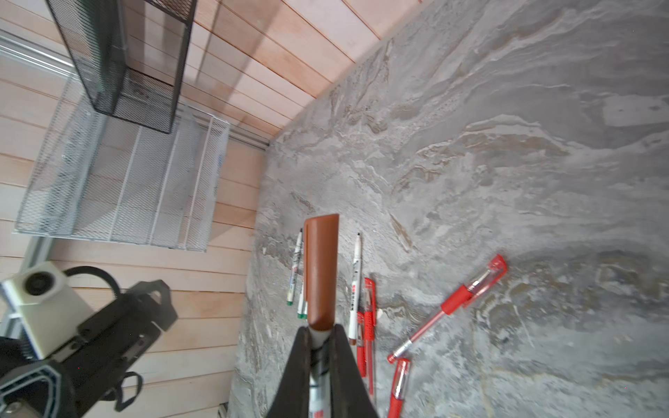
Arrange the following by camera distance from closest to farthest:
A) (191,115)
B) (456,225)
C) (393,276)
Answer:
(456,225) → (393,276) → (191,115)

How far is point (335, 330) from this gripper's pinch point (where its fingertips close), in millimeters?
13

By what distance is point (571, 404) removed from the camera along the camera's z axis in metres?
0.149

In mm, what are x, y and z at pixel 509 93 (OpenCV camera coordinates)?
(172, -96, 212)

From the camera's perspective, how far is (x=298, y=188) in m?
0.535

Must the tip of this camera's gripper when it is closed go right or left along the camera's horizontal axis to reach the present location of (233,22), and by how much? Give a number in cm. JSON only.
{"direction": "left", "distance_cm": 16.3}

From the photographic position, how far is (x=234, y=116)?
695mm

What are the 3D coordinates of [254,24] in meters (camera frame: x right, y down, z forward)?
(-0.124, -0.318, 0.437)

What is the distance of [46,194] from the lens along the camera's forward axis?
17.29 inches

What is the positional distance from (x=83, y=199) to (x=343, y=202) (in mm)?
544

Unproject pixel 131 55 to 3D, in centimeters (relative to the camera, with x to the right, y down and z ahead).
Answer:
(-41.3, -30.7, 50.7)

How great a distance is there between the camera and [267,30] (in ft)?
1.452

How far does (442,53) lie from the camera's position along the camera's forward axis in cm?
28.0

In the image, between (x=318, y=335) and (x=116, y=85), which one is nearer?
(x=318, y=335)

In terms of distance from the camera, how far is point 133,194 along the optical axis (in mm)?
537

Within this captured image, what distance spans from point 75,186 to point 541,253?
73.7 cm

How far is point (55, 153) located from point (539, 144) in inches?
29.14

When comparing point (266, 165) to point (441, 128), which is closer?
point (441, 128)

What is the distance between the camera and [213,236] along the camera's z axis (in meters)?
0.689

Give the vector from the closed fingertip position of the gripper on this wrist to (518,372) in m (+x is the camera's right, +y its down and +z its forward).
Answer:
(0.146, 0.064, 0.077)

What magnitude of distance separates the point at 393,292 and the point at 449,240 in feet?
0.284

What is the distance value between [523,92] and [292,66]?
43.8cm

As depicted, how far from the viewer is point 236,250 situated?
0.717 m

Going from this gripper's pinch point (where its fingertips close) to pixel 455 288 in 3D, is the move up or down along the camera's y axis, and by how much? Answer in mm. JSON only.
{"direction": "down", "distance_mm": 21}

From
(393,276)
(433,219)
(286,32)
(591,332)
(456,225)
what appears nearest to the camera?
(591,332)

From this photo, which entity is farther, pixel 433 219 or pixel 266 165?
pixel 266 165

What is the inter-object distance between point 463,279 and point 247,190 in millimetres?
668
